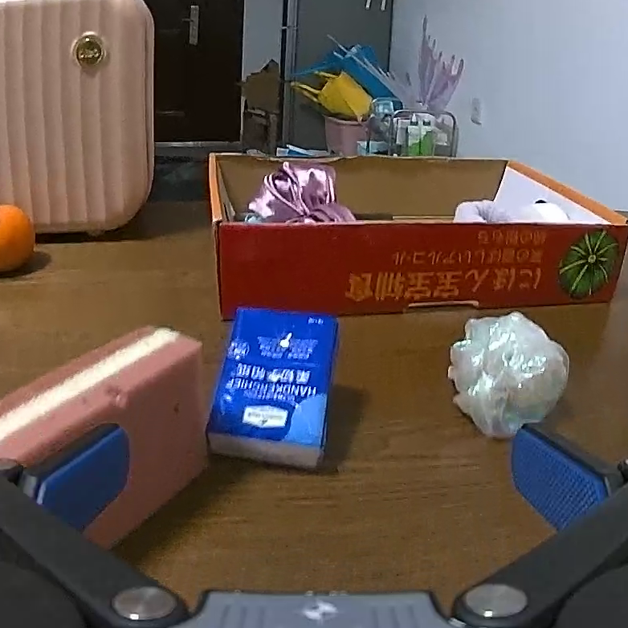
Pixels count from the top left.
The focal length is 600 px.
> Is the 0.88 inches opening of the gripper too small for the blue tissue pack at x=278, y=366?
yes
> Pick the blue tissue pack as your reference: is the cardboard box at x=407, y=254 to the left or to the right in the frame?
right
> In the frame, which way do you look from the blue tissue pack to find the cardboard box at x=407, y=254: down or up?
up
